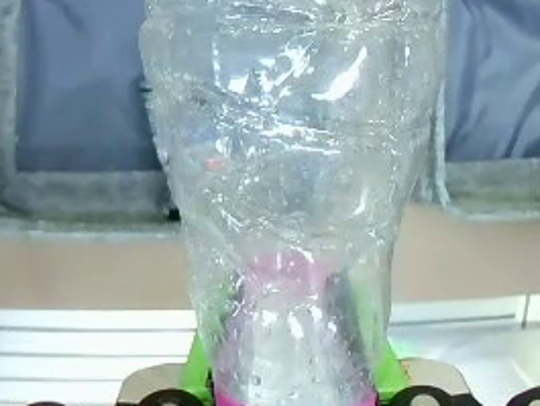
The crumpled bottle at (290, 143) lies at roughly 4.1 inches from the camera.
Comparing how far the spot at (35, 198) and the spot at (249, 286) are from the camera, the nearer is the spot at (249, 286).
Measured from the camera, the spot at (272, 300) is 4.3 inches away.
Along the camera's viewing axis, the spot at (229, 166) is 4.2 inches out.
